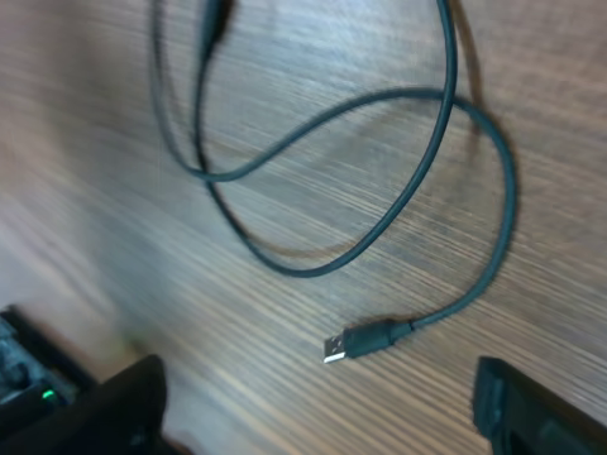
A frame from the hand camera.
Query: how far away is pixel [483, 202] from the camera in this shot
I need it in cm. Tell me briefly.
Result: Pixel [483, 202] appears at a camera distance of 16.1 cm.
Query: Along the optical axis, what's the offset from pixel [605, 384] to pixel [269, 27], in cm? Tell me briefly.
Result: The range offset of pixel [269, 27] beyond pixel [605, 384] is 3.9 cm.
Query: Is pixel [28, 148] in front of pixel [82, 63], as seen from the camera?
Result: No.
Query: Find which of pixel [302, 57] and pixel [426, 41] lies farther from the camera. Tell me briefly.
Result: Comparing pixel [302, 57] with pixel [426, 41], the object at greater depth is pixel [302, 57].
